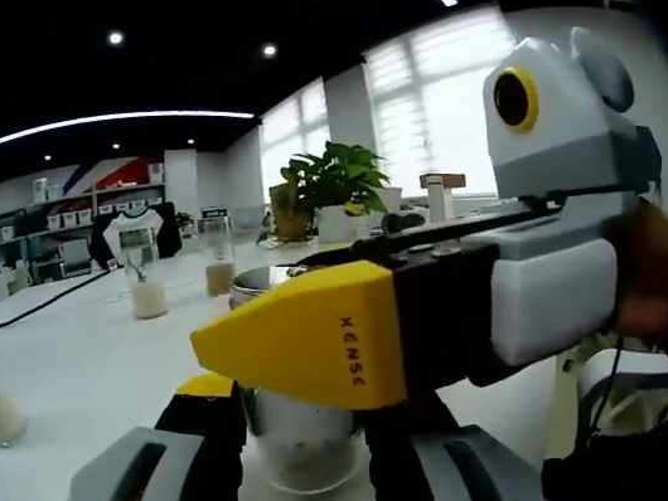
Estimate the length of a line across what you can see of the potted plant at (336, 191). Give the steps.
Physical size ≈ 33.2 cm
Opposite edges: (296, 208), (382, 174)
Size in the image = √((382 - 296)² + (208 - 174)²) = 92 px
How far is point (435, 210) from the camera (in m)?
0.937
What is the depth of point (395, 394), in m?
0.047
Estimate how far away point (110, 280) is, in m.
0.631
